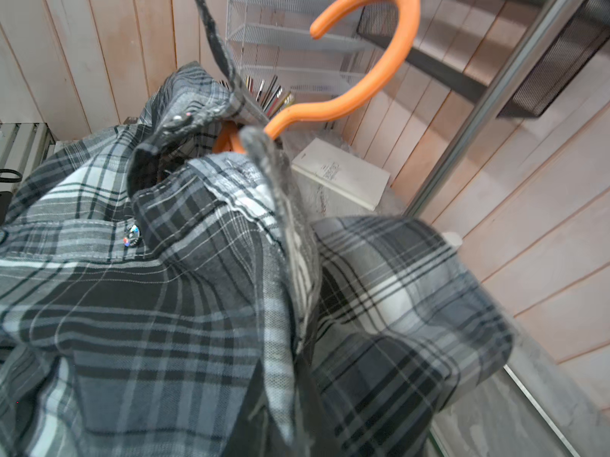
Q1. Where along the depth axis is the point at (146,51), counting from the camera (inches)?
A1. Somewhere near 19.9 in.

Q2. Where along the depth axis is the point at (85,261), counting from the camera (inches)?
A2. Somewhere near 5.4 in.

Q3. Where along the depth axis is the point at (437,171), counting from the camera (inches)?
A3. Somewhere near 13.1 in.

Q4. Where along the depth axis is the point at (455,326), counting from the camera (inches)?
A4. Somewhere near 8.4 in.

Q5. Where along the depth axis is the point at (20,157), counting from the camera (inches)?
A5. Somewhere near 16.7 in.

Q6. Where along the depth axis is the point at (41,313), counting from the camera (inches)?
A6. Somewhere near 4.3 in.

